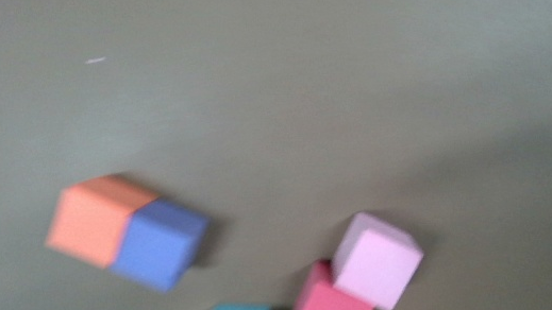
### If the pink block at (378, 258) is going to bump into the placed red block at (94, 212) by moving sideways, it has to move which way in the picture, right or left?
Left.

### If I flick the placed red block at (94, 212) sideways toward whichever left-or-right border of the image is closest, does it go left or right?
Left.

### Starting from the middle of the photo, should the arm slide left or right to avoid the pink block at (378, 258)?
Left.

